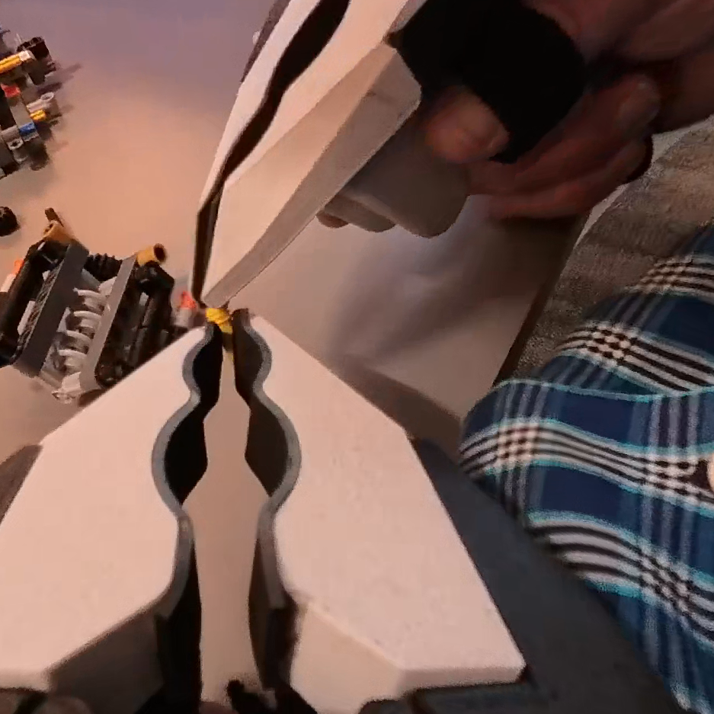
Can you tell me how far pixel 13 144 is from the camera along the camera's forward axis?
0.875ft

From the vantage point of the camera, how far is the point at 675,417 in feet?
0.347

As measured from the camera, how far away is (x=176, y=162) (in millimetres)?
272

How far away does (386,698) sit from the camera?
0.063 meters

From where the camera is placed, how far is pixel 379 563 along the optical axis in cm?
7.6

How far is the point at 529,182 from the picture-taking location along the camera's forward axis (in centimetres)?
20.0

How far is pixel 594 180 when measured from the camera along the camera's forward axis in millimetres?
205

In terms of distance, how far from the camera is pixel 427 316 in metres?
0.210

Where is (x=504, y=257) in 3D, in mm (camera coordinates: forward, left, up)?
(224, -46, 33)

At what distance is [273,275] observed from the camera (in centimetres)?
22.6
